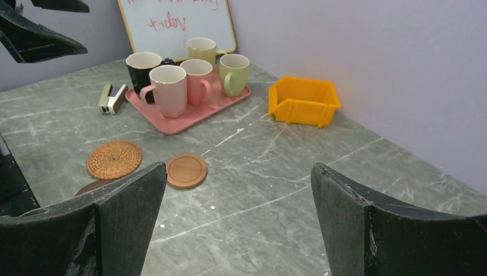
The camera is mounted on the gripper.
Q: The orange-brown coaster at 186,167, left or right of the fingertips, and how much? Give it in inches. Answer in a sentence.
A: The left-right offset of the orange-brown coaster at 186,167 with respect to the end effector is 4.9in to the left.
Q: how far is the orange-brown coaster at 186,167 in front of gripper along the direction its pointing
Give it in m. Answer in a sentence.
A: Along where the gripper points, the separation between its tips and the orange-brown coaster at 186,167 is 0.210m.
